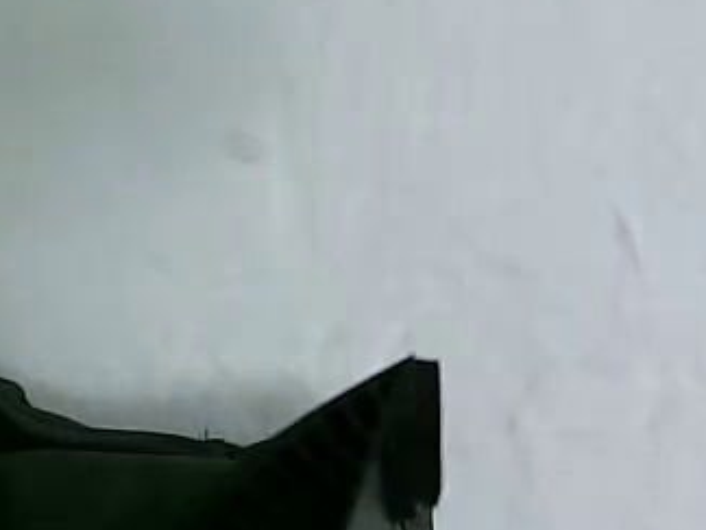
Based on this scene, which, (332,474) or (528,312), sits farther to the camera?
(528,312)

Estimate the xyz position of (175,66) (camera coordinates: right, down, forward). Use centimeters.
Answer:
(-4.4, -5.0, 25.7)

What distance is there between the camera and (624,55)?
0.23 meters

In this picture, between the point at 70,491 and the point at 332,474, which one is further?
the point at 70,491

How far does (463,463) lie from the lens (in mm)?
252

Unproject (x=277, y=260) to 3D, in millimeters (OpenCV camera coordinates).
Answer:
(-19, -1, 256)

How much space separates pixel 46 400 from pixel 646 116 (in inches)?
6.72

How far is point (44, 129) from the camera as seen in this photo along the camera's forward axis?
10.41 inches

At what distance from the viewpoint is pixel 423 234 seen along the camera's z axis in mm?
248

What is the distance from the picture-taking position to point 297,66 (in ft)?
0.82

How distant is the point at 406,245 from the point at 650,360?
68 mm

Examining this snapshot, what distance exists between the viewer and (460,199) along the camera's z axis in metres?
0.25

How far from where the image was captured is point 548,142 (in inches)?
9.47

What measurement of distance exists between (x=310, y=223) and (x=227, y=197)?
0.073 ft

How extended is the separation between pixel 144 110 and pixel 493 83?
0.09 meters

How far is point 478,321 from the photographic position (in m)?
0.25

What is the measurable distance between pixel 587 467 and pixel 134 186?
0.14 meters

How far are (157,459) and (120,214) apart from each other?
0.06 metres

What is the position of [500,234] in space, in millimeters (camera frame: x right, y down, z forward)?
(37, -8, 245)

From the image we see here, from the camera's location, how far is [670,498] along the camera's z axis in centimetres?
24.3

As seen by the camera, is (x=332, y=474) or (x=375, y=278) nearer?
(x=332, y=474)
